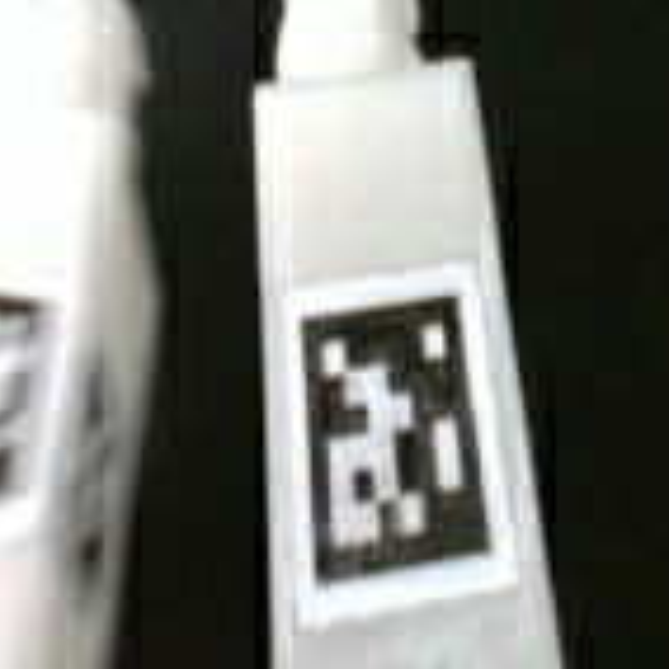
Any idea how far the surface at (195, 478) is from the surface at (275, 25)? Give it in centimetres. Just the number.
6.6
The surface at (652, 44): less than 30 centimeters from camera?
yep
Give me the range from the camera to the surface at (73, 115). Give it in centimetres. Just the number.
12.2
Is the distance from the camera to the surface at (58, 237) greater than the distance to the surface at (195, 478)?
nope
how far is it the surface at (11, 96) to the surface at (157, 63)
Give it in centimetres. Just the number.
4.6
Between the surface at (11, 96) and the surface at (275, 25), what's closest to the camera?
surface at (11, 96)
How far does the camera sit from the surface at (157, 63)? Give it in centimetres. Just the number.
16.8
